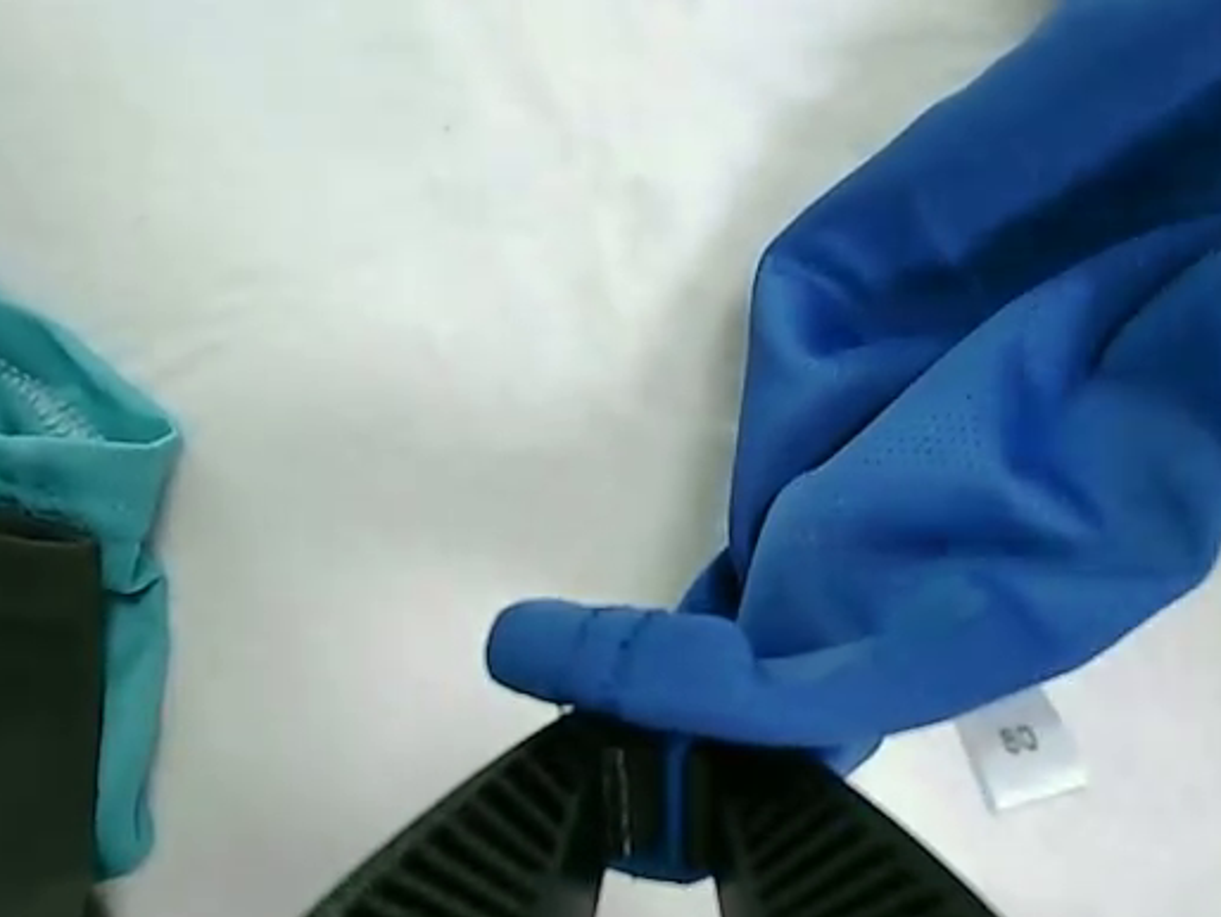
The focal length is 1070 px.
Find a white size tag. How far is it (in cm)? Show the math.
Position in the image: (1017, 742)
Opposite edges: (975, 768), (1070, 732)
Apparent span = √((1070 − 975)² + (768 − 732)²) = 102 px
Actual span ≈ 1.9 cm
Distance = focal length × actual span / apparent span = 1070 × 1.9 / 102 = 19.9 cm
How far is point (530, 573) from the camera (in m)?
0.206
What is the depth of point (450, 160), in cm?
18.5
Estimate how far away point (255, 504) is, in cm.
20.8
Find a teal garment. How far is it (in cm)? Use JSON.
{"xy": [62, 440], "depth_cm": 19.1}
